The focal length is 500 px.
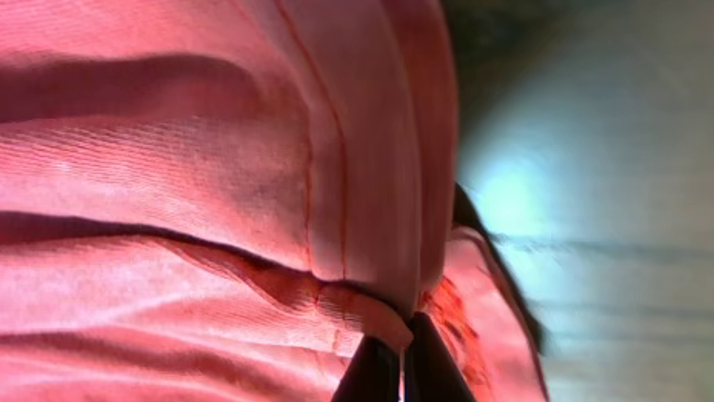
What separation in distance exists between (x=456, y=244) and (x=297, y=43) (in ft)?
0.165

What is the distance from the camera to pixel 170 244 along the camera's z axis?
0.347ft

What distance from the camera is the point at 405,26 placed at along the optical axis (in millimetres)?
74

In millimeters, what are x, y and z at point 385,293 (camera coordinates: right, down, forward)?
(6, 17, 96)

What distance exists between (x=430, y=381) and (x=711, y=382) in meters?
0.096

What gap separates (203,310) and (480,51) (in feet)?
0.267

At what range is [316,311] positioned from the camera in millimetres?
103

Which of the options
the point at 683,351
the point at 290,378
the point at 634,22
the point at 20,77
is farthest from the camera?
the point at 290,378

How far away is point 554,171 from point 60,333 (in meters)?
0.136

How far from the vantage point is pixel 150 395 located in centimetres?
16.2

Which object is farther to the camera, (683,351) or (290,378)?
(290,378)

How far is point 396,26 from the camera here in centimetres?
7.4

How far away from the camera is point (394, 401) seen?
69 millimetres

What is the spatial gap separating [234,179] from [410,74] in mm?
36

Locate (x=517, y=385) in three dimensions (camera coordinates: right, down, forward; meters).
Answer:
(0.041, 0.046, 0.125)

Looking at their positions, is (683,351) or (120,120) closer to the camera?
(120,120)

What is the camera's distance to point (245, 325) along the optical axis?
114mm

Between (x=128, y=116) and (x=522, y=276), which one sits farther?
(x=522, y=276)

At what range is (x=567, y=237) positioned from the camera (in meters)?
0.098

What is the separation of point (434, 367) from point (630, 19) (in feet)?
0.192

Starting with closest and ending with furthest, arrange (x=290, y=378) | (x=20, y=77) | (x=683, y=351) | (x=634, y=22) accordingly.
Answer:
(x=634, y=22), (x=20, y=77), (x=683, y=351), (x=290, y=378)

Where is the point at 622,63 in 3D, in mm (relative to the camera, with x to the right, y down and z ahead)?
(42, -21, 74)

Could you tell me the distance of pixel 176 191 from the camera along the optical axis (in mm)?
92
